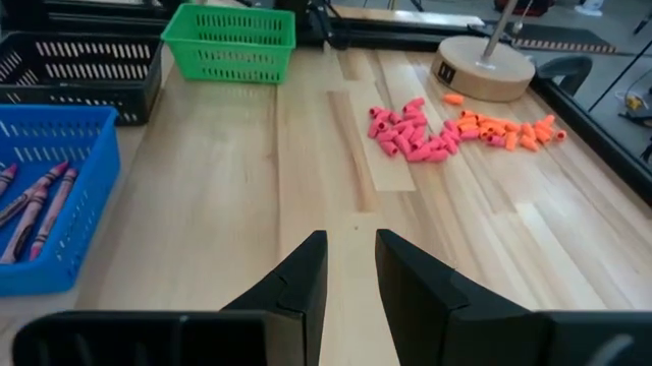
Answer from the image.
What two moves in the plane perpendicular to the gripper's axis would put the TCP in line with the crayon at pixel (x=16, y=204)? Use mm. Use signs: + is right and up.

-253, -49

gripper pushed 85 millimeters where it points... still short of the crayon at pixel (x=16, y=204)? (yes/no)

Yes

